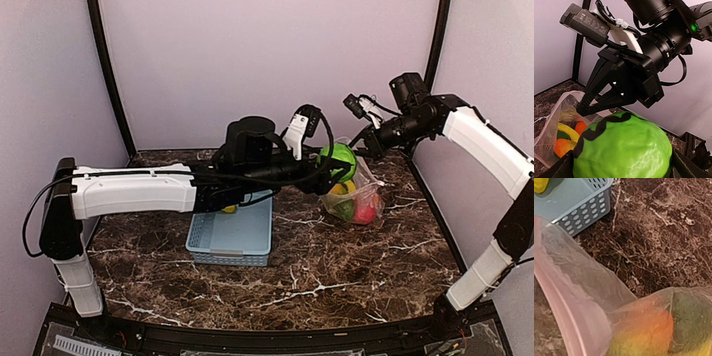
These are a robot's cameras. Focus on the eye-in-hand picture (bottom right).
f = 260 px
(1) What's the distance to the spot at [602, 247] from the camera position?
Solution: 402 mm.
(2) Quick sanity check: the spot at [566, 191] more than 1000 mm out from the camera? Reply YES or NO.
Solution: NO.
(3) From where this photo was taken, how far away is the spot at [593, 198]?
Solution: 345 mm.
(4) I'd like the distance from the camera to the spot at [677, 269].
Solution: 390 mm.
